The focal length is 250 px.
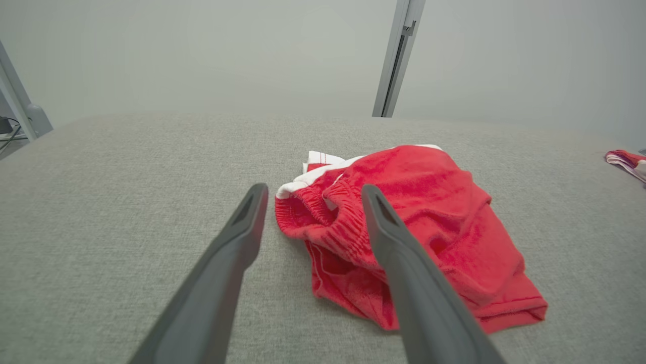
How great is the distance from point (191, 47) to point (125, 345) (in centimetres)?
65.5

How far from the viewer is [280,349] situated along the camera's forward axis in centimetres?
13.6

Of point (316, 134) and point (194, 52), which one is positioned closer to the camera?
point (316, 134)

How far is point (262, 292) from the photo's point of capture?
6.22 inches

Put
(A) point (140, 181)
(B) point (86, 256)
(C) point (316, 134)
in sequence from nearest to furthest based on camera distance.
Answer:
(B) point (86, 256) → (A) point (140, 181) → (C) point (316, 134)

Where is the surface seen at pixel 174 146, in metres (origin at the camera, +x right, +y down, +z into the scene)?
(-0.175, -0.033, 0.293)

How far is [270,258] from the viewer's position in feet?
0.582

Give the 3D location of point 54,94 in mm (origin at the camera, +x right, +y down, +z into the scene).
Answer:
(-731, -220, 642)

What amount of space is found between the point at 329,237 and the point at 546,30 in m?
0.877

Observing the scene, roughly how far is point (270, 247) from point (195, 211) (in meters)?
0.076

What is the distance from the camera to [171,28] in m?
0.571

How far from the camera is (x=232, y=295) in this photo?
0.069 metres

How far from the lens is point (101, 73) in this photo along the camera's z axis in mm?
617

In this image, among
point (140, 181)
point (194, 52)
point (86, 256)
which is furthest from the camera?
point (194, 52)

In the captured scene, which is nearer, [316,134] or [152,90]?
[316,134]

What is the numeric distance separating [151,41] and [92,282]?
636mm

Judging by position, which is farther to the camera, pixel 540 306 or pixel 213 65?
pixel 213 65

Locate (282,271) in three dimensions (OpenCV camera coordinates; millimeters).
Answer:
(-27, 66, 171)

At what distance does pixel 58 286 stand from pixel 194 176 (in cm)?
12.6

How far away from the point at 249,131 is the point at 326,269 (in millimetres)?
241

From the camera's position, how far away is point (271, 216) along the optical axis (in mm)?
209

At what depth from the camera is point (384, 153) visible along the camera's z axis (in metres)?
0.203

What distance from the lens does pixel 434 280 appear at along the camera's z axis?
0.206ft
